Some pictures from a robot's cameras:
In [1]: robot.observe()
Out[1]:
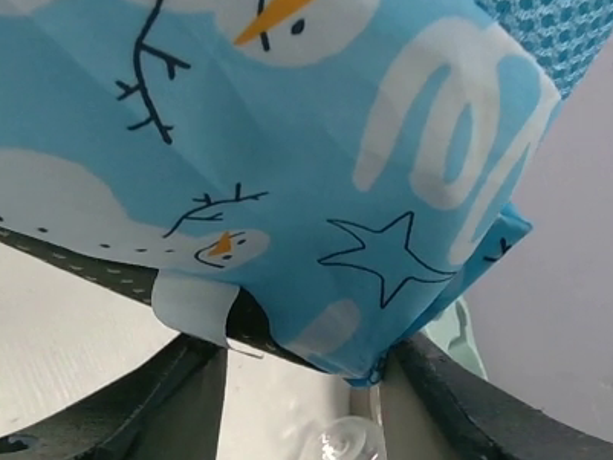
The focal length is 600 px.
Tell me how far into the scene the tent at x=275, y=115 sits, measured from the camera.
84 millimeters

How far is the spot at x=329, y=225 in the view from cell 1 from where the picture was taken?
98 millimeters

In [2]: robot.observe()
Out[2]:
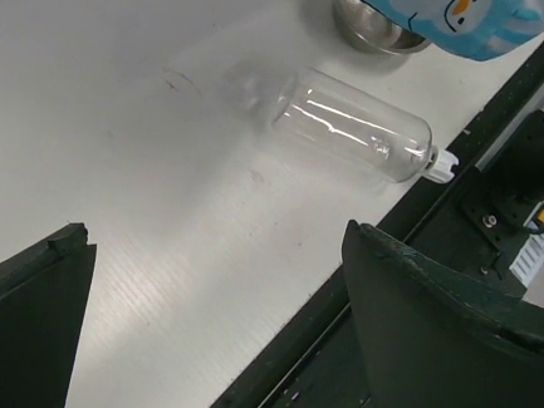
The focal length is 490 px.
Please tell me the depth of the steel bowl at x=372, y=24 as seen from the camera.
558 millimeters

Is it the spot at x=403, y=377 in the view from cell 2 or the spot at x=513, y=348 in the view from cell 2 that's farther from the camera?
the spot at x=403, y=377 in the view from cell 2

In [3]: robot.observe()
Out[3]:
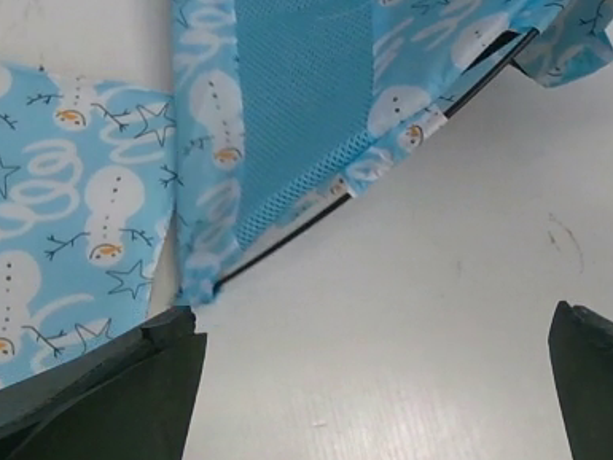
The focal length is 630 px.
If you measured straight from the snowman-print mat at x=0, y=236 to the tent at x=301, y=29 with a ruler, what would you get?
216 millimeters

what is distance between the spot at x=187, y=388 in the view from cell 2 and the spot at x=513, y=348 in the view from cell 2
365 millimeters

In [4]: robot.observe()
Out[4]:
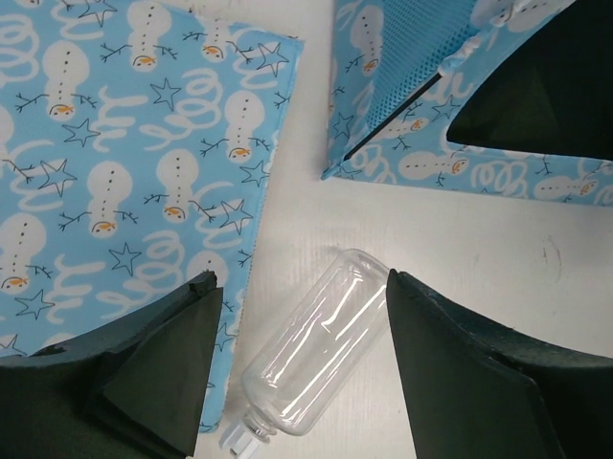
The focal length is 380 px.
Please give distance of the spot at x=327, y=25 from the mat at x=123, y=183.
235 millimeters

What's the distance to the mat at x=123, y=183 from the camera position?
311 millimeters

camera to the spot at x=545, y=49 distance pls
364 millimeters

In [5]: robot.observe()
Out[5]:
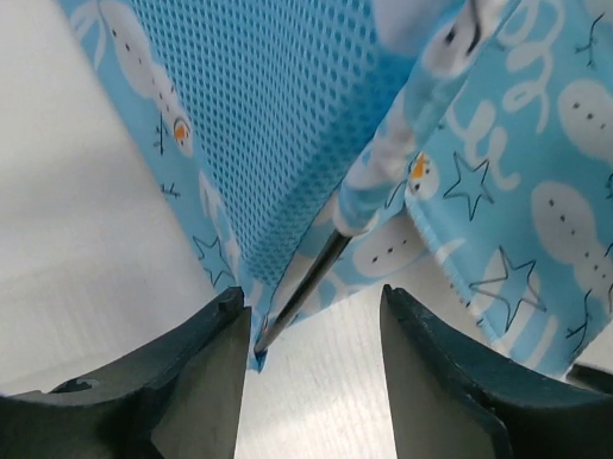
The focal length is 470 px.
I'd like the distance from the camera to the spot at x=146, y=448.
62 millimeters

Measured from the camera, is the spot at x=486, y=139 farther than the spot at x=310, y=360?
no

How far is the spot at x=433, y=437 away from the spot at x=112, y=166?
175 millimeters

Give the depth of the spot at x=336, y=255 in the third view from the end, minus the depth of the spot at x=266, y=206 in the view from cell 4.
75 millimeters

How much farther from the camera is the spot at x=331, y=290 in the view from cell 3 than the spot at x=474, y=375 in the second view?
320 millimeters

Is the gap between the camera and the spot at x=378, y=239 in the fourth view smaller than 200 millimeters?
no

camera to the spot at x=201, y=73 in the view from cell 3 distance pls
396 millimeters

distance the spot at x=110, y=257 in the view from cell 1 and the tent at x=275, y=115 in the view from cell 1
40 millimeters

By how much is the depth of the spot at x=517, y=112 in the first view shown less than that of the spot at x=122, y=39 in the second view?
355 millimeters

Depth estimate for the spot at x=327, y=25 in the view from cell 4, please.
349 millimeters

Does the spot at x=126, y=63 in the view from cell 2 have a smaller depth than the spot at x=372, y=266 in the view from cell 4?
no

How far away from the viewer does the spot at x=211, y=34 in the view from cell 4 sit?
318 millimeters

